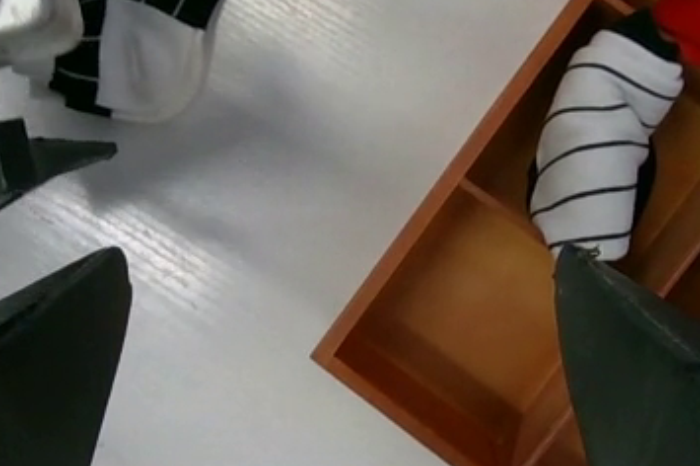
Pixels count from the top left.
<question>If you cut the picture in two and binned the half without the black-and-white striped fabric sock at pixel <618, 87>, which half, right or left, did you bin?</question>
<answer>left</answer>
<question>Within the frame, could more equal-width items be lined up side by side to the right of the black-and-white striped fabric sock at pixel <618, 87> than to its left?</question>
<answer>no</answer>
